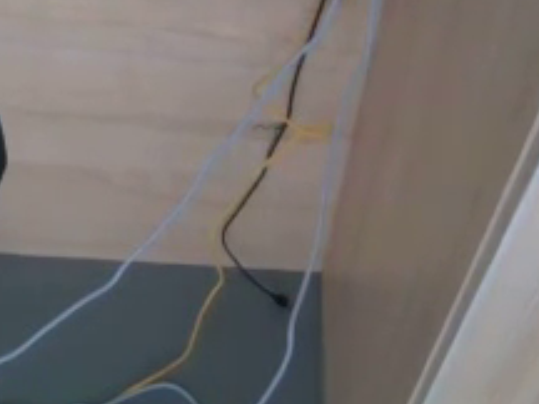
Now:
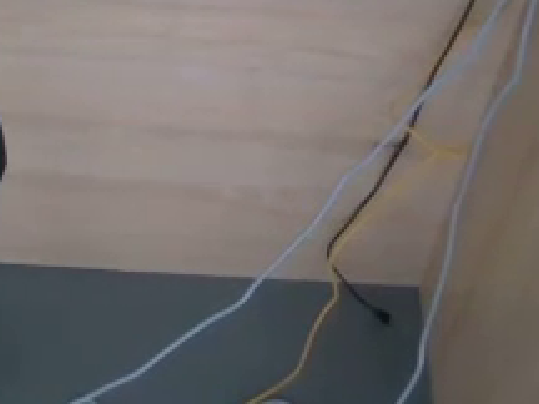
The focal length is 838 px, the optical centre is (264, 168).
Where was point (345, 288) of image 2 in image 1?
[239, 272]
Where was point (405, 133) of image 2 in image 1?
[282, 116]
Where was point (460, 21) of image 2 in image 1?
[323, 2]
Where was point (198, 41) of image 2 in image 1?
[66, 21]
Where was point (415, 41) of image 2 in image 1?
[281, 22]
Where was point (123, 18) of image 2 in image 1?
out of view
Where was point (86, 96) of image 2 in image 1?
out of view
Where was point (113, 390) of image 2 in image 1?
out of view
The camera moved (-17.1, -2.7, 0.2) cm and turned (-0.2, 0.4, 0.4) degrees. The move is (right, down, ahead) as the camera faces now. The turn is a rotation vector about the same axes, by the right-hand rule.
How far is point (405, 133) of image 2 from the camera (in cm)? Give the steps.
Same point in image 1: (282, 116)
Lens distortion: small
Without the rotation = (282, 116) rotated by (0.2, -0.4, -0.4) degrees = (276, 113)
Parallax in x = 276 − 405 = -129 px
Pixels from centre = 276 − 264 = 12 px
Depth = (focal length × move right − pixels from centre × move ahead) ÷ parallax = (838 × (-17.1) − 12 × 0.2) ÷ (-129) = (-14329.8 − 2.4) ÷ (-129) = -14332.2 ÷ (-129) = 111.1 cm
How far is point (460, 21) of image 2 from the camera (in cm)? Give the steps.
Same point in image 1: (323, 2)
Lens distortion: small
Without the rotation = (323, 2) rotated by (0.2, -0.4, -0.4) degrees = (316, -1)
Parallax in x = 316 − 460 = -144 px
Pixels from centre = 316 − 264 = 52 px
Depth = (focal length × move right − pixels from centre × move ahead) ÷ parallax = (838 × (-17.1) − 52 × 0.2) ÷ (-144) = (-14329.8 − 10.4) ÷ (-144) = -14340.2 ÷ (-144) = 99.6 cm
